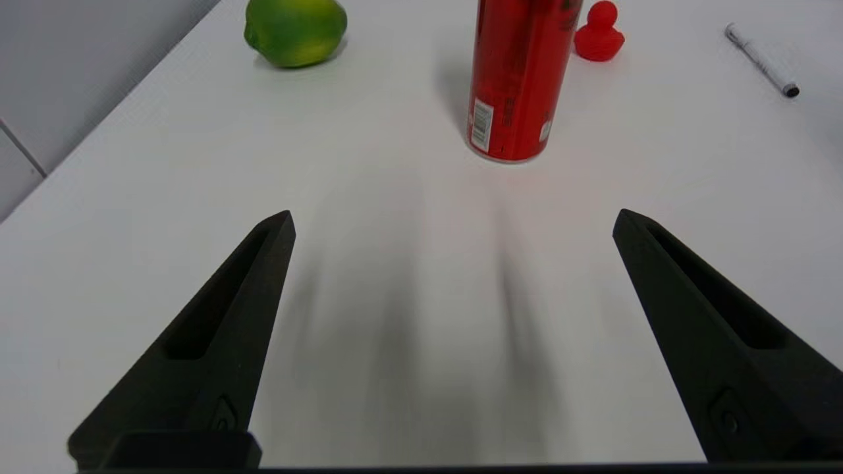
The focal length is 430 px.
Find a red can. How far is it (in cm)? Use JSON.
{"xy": [525, 27], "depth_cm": 22.4}
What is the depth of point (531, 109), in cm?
26.2
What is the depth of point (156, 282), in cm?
22.4
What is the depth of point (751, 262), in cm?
23.7
